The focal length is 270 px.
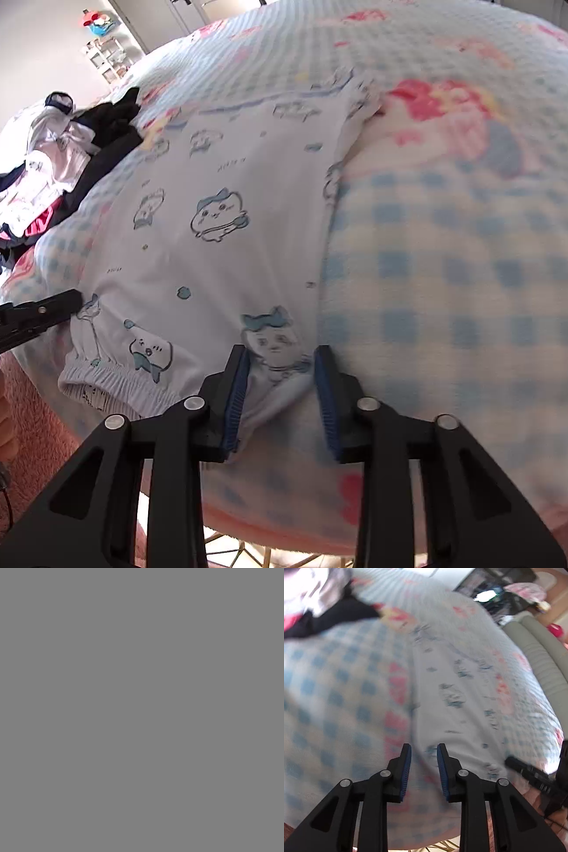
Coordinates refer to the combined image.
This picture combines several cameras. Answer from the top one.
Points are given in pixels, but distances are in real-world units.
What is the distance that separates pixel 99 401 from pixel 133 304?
0.243 ft

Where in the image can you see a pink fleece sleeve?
(33, 429)

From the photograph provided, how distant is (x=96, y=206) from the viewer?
0.829 ft

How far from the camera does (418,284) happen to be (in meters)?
0.110

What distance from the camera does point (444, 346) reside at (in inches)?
3.82

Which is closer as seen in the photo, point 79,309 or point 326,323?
point 326,323

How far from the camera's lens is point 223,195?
0.561 ft

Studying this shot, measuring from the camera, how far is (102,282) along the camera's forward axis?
0.592 feet

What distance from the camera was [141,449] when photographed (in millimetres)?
61

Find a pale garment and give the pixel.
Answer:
[210,245]

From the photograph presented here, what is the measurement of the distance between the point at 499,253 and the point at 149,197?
261 mm

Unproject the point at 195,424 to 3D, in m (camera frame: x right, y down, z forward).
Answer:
(-0.026, 0.042, 0.070)

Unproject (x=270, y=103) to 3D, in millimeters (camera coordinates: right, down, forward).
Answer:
(-12, -175, 219)

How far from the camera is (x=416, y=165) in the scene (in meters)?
0.144

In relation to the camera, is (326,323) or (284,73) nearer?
(326,323)

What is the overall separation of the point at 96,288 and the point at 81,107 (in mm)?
2653

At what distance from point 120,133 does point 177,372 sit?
0.487m

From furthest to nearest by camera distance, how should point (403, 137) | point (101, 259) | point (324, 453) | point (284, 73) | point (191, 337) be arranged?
point (284, 73)
point (101, 259)
point (403, 137)
point (191, 337)
point (324, 453)

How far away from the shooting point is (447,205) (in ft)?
0.399
